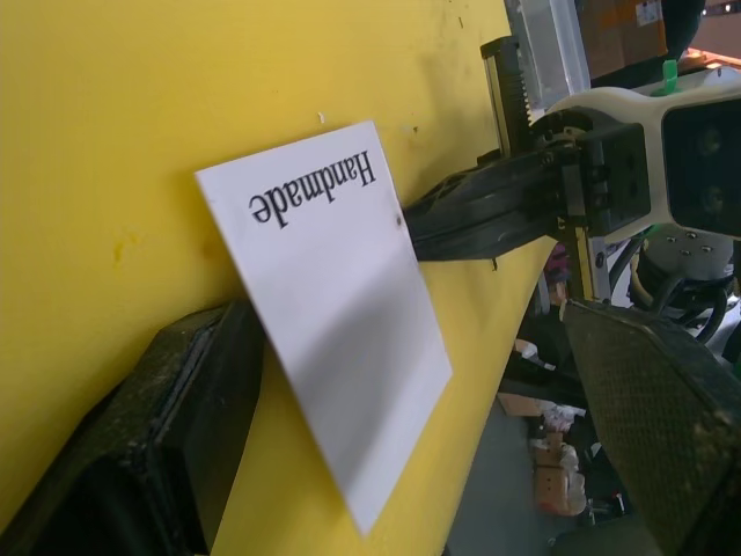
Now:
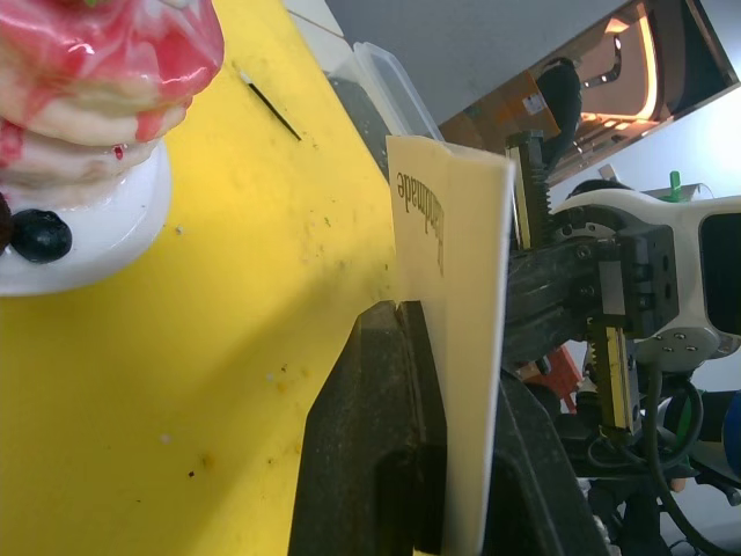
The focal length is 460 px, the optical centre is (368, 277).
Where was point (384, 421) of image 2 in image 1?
on the gripper
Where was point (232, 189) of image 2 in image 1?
out of view
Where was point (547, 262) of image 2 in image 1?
moved
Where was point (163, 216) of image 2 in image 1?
out of view
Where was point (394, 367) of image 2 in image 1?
on the gripper
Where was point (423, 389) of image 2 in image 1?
on the gripper
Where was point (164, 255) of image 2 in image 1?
out of view
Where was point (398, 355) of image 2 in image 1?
on the gripper
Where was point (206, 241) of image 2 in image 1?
out of view
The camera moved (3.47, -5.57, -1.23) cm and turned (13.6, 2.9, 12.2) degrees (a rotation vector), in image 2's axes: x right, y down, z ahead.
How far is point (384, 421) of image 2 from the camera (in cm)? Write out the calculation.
Same point in image 1: it moves with the camera, so can't triangulate
Estimated depth ≈ 5.9 cm
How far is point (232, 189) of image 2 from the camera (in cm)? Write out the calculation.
Same point in image 1: out of view, so can't triangulate
Estimated depth ≈ 19.2 cm
